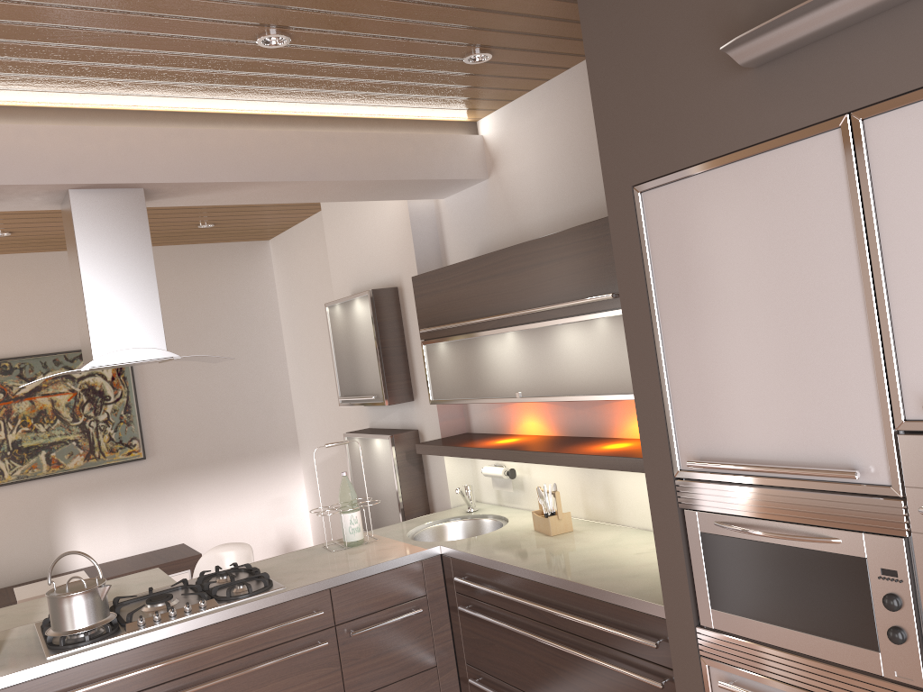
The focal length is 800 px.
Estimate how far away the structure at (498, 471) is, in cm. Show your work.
Endpoints: (481, 468), (516, 473)
Actual span ≈ 16.3 cm
Apparent span = √((516 - 481)² + (473 - 468)²) = 35 px
Distance = focal length × actual span / apparent span = 800 × 16.3 / 35 = 372.6 cm
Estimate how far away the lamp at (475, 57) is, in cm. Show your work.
Endpoints: (462, 58), (492, 58)
Actual span ≈ 10.3 cm
Apparent span = 492 - 462 = 30 px
Distance = focal length × actual span / apparent span = 800 × 10.3 / 30 = 274.7 cm
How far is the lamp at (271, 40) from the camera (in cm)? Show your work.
Endpoints: (256, 42), (290, 38)
Actual span ≈ 10.4 cm
Apparent span = √((290 - 256)² + (42 - 38)²) = 34 px
Distance = focal length × actual span / apparent span = 800 × 10.4 / 34 = 244.7 cm
